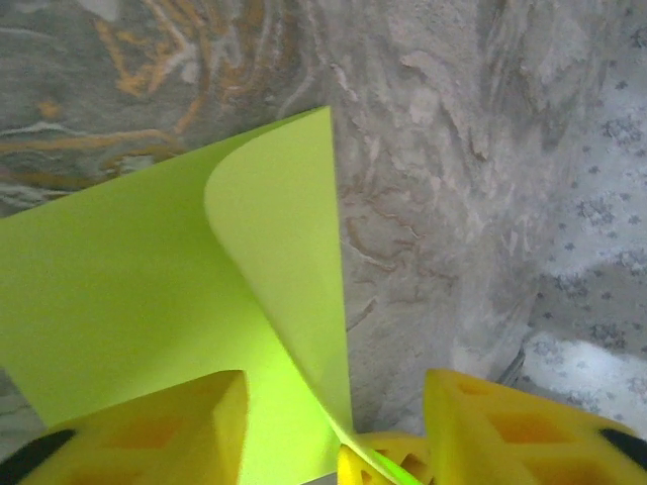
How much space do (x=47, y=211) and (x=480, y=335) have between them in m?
0.358

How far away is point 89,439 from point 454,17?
7.18 inches

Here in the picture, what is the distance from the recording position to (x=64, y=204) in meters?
0.071

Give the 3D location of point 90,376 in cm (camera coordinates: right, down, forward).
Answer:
(-5.1, 2.8, 8.4)

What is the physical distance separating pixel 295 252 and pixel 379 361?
104 mm

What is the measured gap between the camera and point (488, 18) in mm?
186

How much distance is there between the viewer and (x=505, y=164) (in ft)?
0.893

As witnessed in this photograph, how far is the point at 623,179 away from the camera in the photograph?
1.785ft

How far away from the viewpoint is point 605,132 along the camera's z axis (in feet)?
1.809

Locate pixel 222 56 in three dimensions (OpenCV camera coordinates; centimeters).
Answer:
(-2.4, -4.2, 8.8)

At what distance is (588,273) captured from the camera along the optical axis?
0.584m

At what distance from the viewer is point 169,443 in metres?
0.061

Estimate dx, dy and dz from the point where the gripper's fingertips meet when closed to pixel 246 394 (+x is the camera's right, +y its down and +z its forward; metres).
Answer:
(-0.021, 0.001, 0.001)

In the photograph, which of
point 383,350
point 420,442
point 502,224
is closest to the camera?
point 420,442

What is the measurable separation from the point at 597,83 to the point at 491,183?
0.323 metres

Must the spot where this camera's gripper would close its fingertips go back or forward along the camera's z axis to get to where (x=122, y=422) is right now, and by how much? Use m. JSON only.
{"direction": "back", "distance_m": 0.025}

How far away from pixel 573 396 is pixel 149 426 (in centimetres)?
71.4

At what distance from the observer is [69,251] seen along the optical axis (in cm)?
7.3

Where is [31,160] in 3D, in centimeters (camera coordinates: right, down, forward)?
(-5.0, -1.4, 6.7)

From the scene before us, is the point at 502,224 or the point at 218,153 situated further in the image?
the point at 502,224

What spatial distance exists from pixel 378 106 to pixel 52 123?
0.100 meters

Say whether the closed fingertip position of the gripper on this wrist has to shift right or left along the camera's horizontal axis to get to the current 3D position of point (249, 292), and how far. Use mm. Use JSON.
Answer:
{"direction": "left", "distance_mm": 24}

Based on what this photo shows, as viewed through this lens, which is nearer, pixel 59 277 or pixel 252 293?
pixel 59 277

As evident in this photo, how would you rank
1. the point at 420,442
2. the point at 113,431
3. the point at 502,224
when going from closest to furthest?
the point at 113,431 < the point at 420,442 < the point at 502,224

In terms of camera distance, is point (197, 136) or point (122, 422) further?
point (197, 136)

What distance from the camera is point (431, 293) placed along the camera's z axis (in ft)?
0.760

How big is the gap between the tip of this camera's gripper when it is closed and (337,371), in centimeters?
8.0
